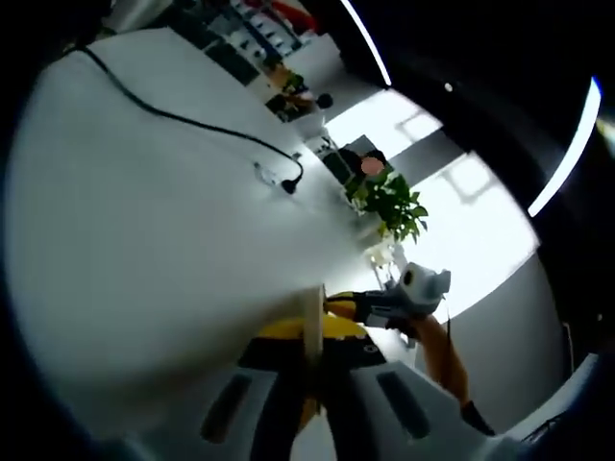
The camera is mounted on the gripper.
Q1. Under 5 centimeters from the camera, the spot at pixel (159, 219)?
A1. No

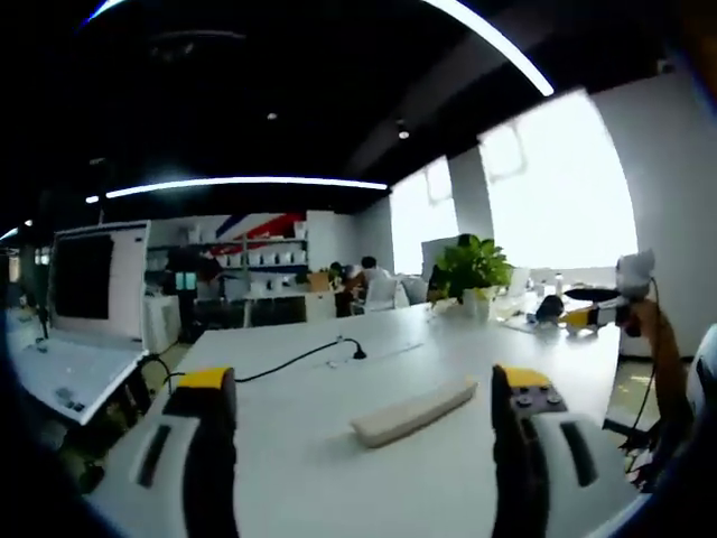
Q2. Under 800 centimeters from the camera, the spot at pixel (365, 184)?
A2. Yes

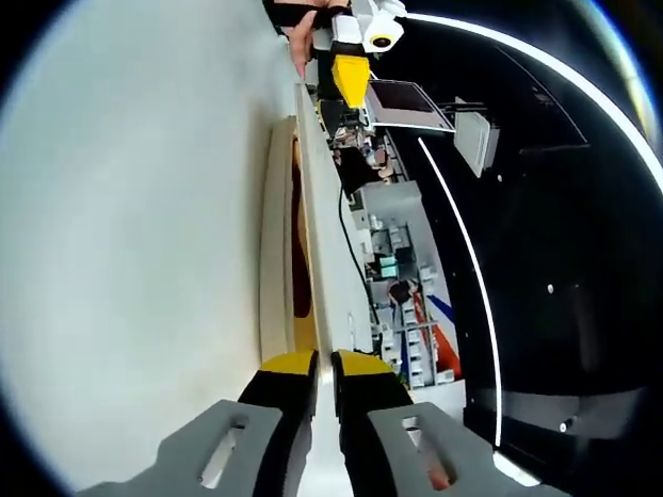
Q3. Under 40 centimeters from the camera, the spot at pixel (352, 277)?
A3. No

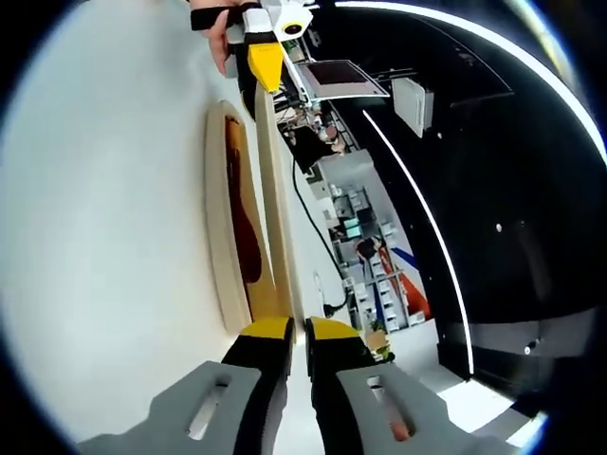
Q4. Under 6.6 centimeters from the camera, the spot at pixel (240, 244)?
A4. No

